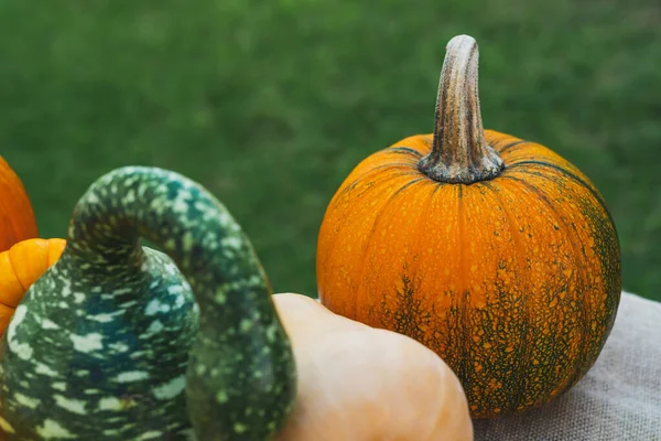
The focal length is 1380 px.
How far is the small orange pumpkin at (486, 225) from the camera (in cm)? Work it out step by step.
Opposite edges: (354, 167), (599, 355)
True span ≈ 14.5 cm
Apparent span = √((599 − 354)² + (355 − 167)²) = 309 px
Depth = focal length × true span / apparent span = 1380 × 14.5 / 309 = 64.8 cm
